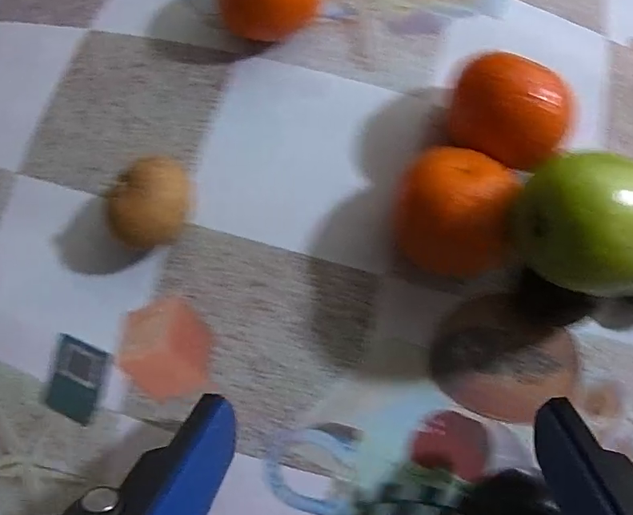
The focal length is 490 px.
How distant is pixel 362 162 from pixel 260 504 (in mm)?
108

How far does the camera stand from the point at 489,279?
0.145 metres

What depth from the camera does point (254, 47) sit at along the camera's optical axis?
0.160 metres

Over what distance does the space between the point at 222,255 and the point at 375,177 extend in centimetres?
5.3

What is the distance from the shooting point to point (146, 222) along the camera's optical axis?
128mm

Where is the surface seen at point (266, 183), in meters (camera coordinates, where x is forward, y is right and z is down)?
(0.151, -0.016, -0.023)

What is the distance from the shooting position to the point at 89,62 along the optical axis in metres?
0.159

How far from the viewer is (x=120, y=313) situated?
14.2 centimetres

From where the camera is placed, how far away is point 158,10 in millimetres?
164

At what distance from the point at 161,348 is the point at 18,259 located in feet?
0.201

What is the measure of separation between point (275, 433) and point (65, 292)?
3.13 inches

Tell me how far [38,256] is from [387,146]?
4.76 inches

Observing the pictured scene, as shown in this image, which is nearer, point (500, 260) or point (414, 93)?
point (500, 260)

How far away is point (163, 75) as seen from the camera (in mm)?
158

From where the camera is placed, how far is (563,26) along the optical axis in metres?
0.164

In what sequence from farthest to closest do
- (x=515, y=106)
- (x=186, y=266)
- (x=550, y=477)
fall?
(x=186, y=266)
(x=515, y=106)
(x=550, y=477)

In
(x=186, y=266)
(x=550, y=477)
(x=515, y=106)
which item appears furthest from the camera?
(x=186, y=266)

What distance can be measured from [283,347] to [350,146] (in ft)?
0.214

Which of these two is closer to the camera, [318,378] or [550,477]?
[550,477]

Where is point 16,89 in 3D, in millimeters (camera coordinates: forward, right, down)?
(158, -119, -65)

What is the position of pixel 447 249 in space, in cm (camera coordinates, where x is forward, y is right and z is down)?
(12.2, 3.3, -0.2)

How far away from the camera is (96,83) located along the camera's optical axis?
158 mm

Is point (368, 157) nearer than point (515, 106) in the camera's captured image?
No
